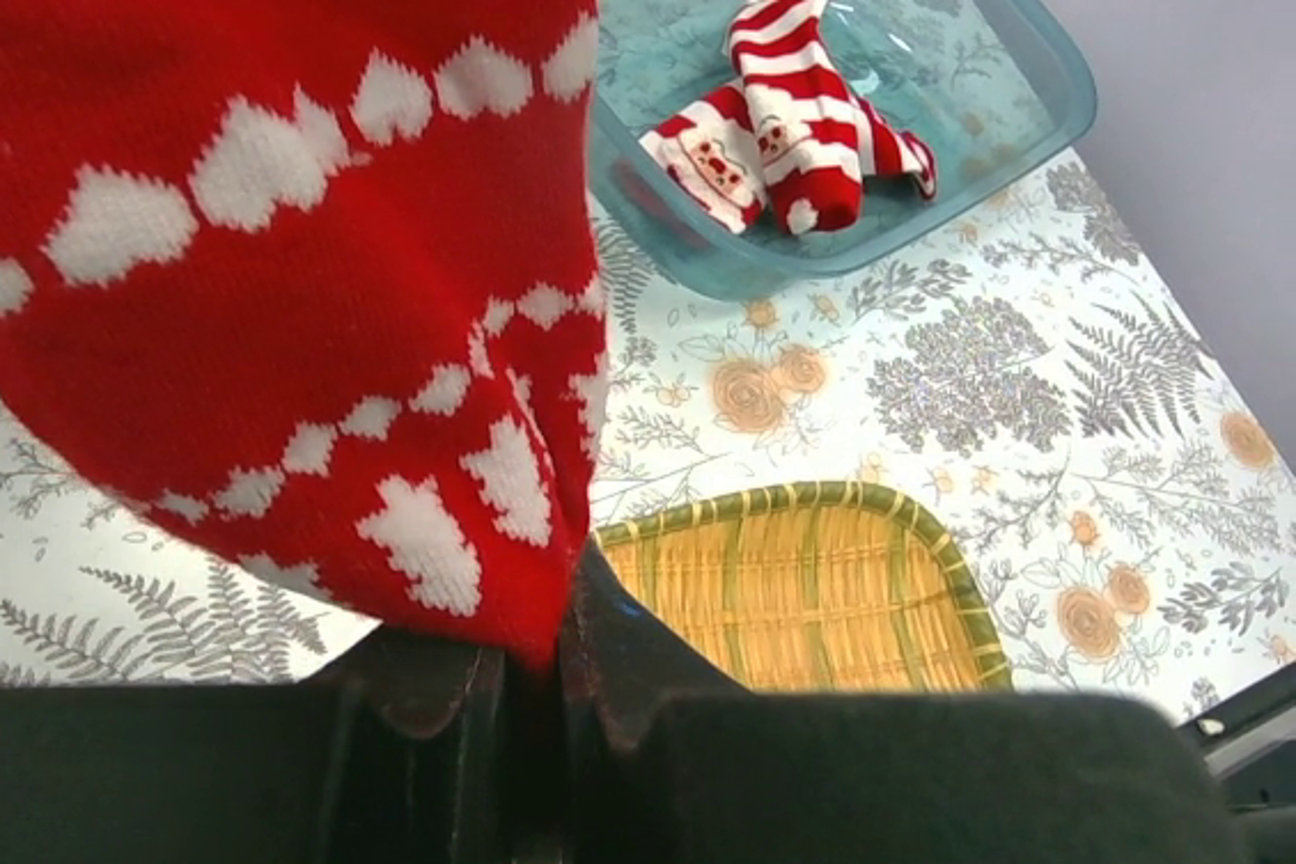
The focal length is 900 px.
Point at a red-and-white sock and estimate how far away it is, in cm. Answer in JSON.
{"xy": [703, 143], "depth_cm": 50.9}
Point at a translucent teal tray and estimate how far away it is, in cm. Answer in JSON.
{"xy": [937, 33], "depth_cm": 67.2}
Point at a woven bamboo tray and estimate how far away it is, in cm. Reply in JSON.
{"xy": [803, 587], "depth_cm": 42.1}
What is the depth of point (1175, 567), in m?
0.513
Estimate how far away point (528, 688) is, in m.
0.093
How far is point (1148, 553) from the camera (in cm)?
51.1
